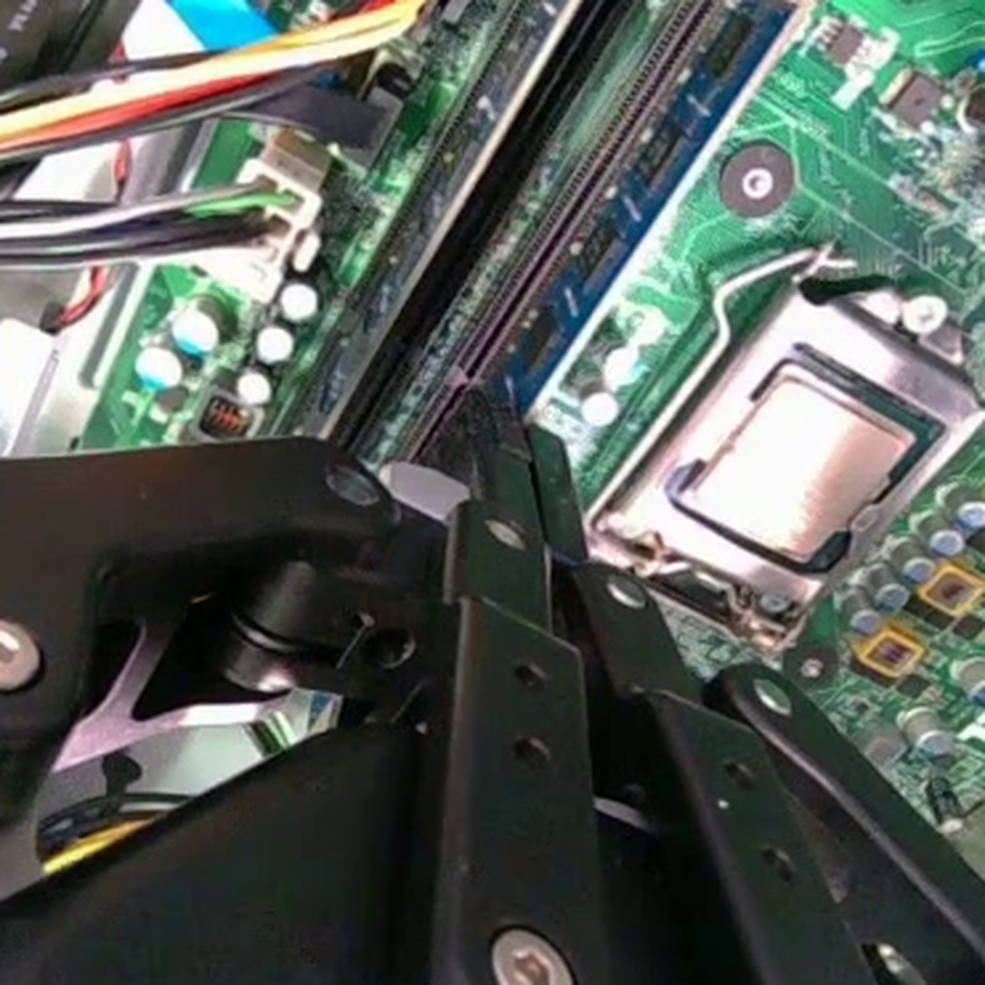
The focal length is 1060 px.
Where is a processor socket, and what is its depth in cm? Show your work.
Location: (797, 460)
Opposite edges: (676, 590), (901, 335)
Apparent span = √((901 − 676)² + (590 − 335)²) = 340 px
True span ≈ 6.3 cm
Depth = focal length × true span ÷ apparent span = 1060 × 6.3 ÷ 340 = 19.6 cm
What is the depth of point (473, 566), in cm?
11.5
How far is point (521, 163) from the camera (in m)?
0.167
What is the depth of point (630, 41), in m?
0.157
